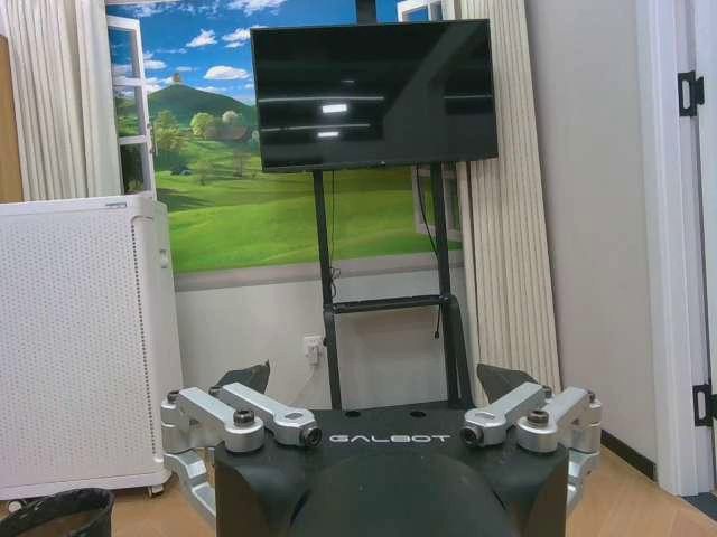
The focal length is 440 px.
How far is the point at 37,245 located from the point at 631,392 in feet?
6.70

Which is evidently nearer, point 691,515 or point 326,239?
point 691,515

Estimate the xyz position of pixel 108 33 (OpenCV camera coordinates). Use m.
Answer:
(-1.071, -1.048, 1.912)

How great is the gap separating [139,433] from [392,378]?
105.8cm

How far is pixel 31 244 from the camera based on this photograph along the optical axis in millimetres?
1432

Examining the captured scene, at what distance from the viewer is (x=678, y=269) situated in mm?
1260

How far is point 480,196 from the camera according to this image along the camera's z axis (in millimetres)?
1866

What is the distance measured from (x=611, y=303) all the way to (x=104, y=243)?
1748mm

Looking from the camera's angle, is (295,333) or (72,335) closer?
(72,335)

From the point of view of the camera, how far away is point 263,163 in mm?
1693

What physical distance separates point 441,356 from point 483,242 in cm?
55.8

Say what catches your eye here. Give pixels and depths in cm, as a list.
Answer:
- air purifier (85, 336): 145.0 cm
- trash bin (53, 512): 105.4 cm

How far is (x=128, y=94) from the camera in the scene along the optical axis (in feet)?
6.33

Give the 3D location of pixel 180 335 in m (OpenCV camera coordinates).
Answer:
(-0.773, 0.292, 1.978)

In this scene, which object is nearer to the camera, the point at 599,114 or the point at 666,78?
the point at 666,78

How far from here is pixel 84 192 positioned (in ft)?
5.81

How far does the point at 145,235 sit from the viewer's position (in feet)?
4.85

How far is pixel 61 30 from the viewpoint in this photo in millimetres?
1770
